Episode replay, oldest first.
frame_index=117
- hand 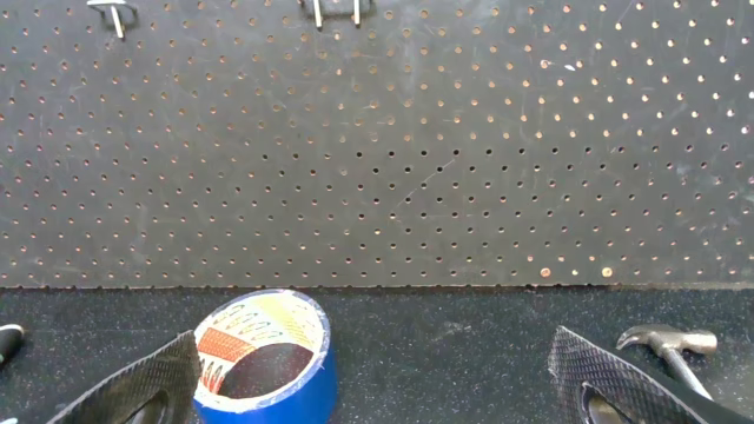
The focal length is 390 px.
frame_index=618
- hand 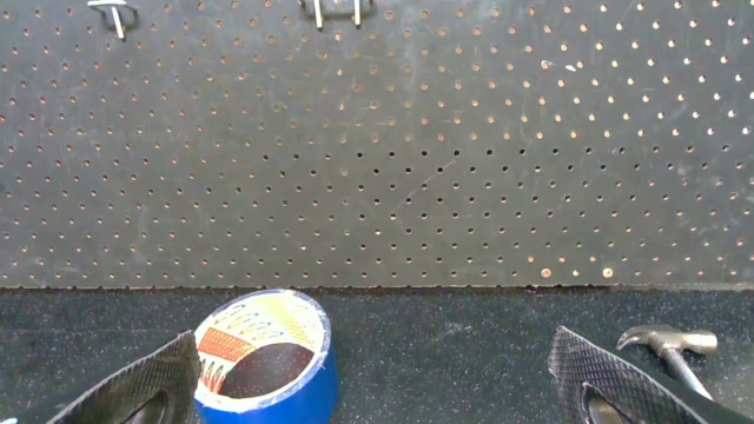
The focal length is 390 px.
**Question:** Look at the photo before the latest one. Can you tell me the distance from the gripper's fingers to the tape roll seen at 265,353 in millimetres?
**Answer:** 208

